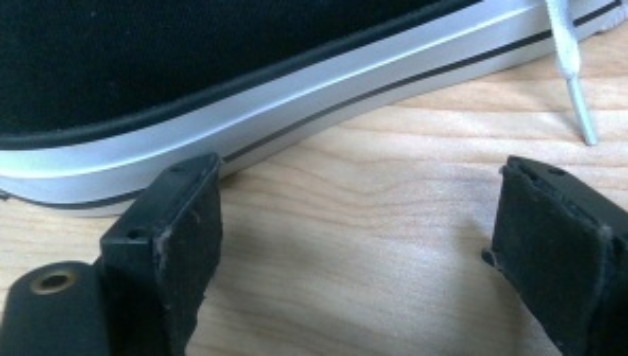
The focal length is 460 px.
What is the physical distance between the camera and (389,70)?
111 millimetres

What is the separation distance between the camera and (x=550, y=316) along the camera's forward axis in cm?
7.5

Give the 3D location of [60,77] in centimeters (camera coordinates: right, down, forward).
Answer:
(-4.4, -1.8, 8.0)

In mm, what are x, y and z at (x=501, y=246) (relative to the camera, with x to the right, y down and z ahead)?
(38, 14, 93)

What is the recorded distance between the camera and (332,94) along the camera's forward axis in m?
0.108

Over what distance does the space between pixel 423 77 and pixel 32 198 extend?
98 millimetres

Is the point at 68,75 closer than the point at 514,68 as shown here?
Yes

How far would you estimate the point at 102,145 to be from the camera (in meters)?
0.090

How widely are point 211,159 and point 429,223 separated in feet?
0.177

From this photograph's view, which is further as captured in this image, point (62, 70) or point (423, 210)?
point (423, 210)

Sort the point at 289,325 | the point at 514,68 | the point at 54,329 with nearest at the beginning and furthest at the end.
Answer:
the point at 54,329
the point at 289,325
the point at 514,68

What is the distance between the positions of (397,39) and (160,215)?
0.212 feet

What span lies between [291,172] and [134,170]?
0.039 metres

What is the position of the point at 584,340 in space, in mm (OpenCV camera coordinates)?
(39, 24, 67)

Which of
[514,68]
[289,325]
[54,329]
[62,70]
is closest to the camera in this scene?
[54,329]

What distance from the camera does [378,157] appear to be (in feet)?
0.391

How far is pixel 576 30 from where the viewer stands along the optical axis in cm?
12.4

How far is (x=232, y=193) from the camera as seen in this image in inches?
4.53

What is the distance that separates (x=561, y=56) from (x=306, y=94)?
62 mm

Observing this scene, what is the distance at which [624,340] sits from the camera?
2.59 inches

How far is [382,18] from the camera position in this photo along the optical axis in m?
0.098

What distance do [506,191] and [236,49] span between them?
5.8 centimetres

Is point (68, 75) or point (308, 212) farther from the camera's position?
point (308, 212)
